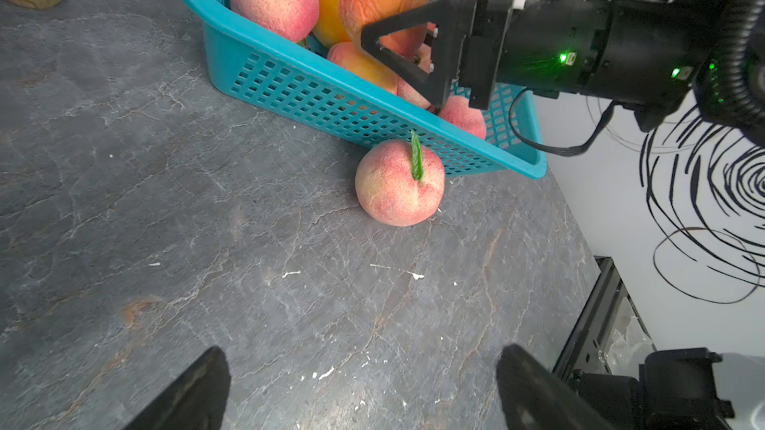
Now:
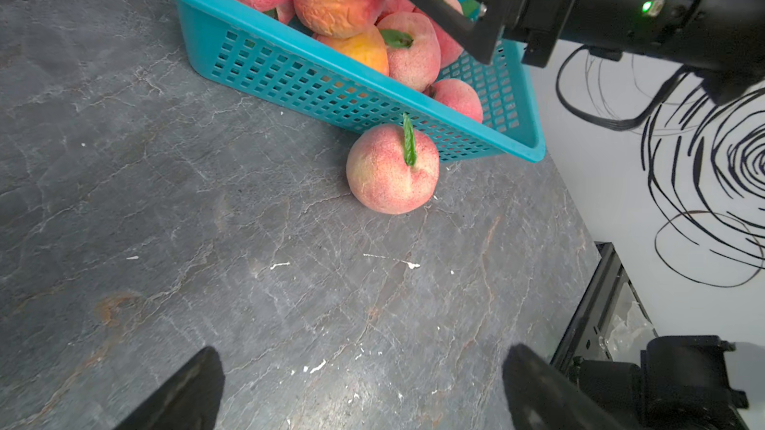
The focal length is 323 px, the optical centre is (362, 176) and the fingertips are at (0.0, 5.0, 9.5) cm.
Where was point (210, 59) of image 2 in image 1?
[231, 76]
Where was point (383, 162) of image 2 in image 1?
[392, 177]
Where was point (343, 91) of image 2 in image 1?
[355, 108]
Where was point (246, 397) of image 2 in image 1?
[259, 401]
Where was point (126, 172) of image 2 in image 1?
[149, 182]
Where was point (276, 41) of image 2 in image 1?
[294, 62]
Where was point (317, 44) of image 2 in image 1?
[332, 66]
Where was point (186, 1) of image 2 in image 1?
[213, 25]
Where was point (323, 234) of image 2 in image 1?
[332, 245]
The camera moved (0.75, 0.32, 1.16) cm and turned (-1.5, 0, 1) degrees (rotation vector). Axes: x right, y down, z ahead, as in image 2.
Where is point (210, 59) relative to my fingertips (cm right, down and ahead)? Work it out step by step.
Same point in image 1: (231, 76)
Lens distortion: small
With the camera's turn undone = (231, 76) rotated by (1.5, 0, -1) degrees = (228, 69)
Disparity in x = 228 − 210 = 18 px
Pixels from centre = 228 − 362 = -134 px
Depth = (focal length × move right − pixels from centre × move ahead) / disparity = (323 × 0.75 − (-134) × 1.16) / 18 = (242.25 − (-155.44)) / 18 = 397.69 / 18 = 22.1 cm
Right of the camera ≈ -10.4 cm
Down from the camera ≈ -7.6 cm
Offset = (right, down, depth) − fingertips = (-10.4, -7.6, 22.1) − (0.0, 5.0, 9.5) = (-10.4, -12.6, 12.6) cm
If I closed now, would that point be between the fingertips? no
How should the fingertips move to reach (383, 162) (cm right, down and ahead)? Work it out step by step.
Same point in image 1: (392, 177)
Lens distortion: small
With the camera's turn undone = (392, 177) rotated by (1.5, 0, -1) degrees = (392, 168)
Disparity in x = 392 − 383 = 9 px, too small to triangulate
Depth by eye ≈ 25.0 cm
Right of the camera = (x − centre x) × depth / focal length = (383 − 362) × 25.0 / 323 = 1.6 cm
Down from the camera = (y − centre y) × depth / focal length = (162 − 176) × 25.0 / 323 = -1.1 cm
Offset = (right, down, depth) − fingertips = (1.6, -1.1, 25.0) − (0.0, 5.0, 9.5) = (1.6, -6.1, 15.5) cm
If I closed now, would that point be between the fingertips? no
